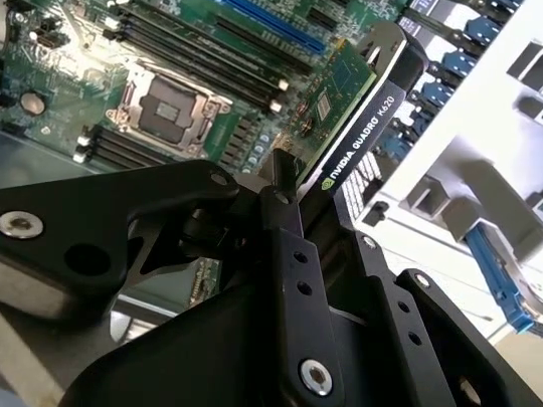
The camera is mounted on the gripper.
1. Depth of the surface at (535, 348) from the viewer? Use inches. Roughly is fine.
74 inches
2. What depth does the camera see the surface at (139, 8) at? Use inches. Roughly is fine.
13 inches
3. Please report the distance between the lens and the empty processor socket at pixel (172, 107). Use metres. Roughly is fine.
0.37 metres
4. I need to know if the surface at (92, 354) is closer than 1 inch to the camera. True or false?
false
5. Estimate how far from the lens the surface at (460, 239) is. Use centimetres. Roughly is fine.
41 centimetres
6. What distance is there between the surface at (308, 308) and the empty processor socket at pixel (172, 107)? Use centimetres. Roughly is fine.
33 centimetres
